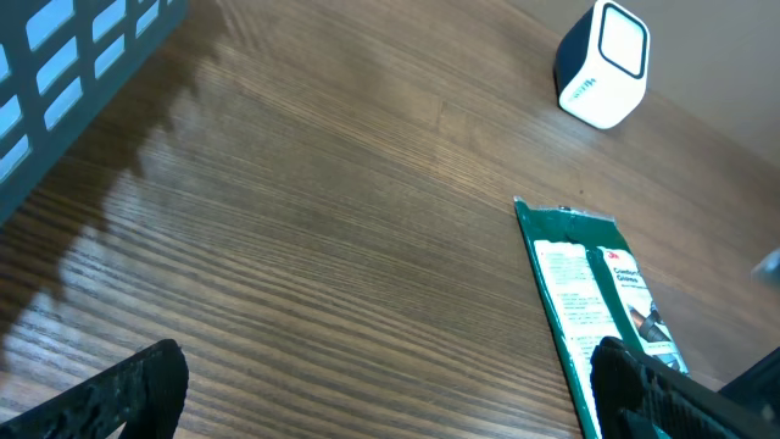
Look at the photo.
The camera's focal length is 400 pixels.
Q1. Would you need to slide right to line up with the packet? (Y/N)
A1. Y

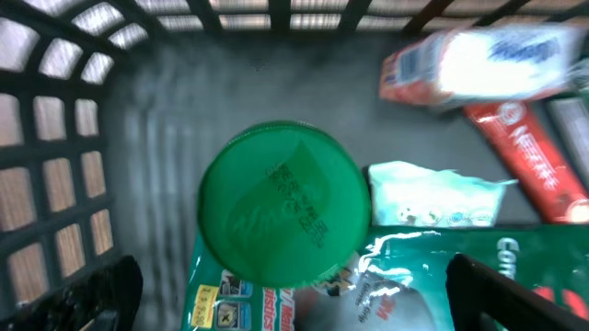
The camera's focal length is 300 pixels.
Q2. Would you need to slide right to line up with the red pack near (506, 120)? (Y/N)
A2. Y

